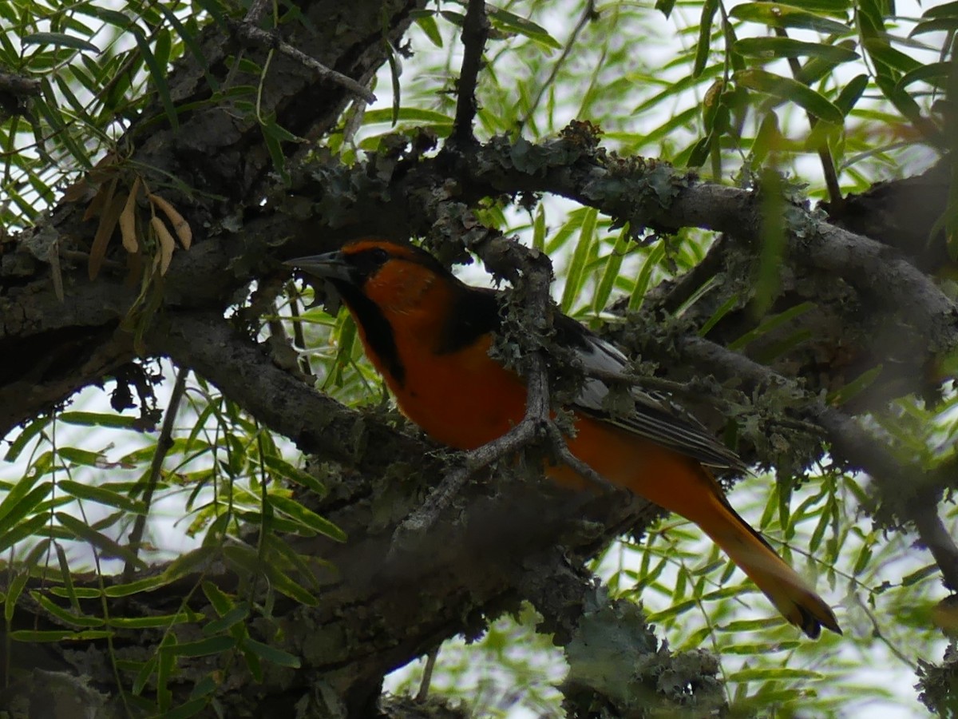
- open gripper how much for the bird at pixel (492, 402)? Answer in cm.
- approx. 4.7 cm
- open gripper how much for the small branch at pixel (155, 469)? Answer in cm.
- approx. 0.3 cm
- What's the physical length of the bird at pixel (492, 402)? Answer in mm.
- approx. 188 mm
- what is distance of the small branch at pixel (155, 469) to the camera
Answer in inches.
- approx. 17.1 in
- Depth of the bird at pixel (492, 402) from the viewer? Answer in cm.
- approx. 46.3 cm
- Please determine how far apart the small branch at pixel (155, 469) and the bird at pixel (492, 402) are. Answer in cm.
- approx. 9.5 cm
